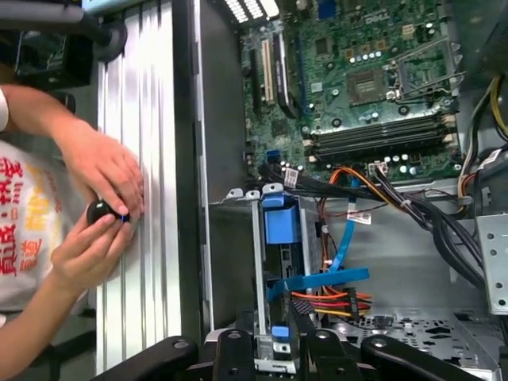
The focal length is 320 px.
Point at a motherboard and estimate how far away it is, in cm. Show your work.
Location: (352, 82)
Endpoints: (244, 91), (457, 91)
Apparent size = 457 - 244 = 213 px
Actual size ~ 25.5 cm
Depth = focal length * actual size / apparent size = 320 * 25.5 / 213 = 38.3 cm
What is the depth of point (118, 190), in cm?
46.4
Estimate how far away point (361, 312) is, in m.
0.245
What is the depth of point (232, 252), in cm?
35.2
